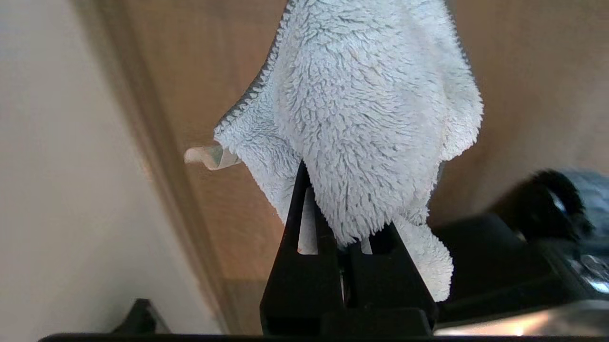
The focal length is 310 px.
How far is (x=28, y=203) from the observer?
10.92 inches

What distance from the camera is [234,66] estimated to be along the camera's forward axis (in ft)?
1.387

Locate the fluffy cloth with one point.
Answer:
[371,119]

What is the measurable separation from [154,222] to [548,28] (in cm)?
58.9

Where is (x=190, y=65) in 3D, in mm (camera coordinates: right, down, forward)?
(-153, -153, 424)

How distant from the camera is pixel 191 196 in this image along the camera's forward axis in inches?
22.23

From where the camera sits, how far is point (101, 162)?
36.7 centimetres

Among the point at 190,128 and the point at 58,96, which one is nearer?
the point at 58,96

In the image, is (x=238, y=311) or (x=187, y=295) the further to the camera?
(x=238, y=311)

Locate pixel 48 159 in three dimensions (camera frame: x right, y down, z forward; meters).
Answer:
(-0.242, -0.017, 0.297)

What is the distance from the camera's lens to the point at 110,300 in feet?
1.304

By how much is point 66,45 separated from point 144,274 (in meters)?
0.316

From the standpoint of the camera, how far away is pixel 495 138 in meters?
0.461

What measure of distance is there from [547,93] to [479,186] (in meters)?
0.167

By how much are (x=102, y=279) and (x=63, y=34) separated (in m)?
0.278

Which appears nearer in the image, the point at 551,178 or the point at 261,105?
the point at 261,105

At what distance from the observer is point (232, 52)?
1.353 feet

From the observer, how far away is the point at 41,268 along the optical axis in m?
0.294
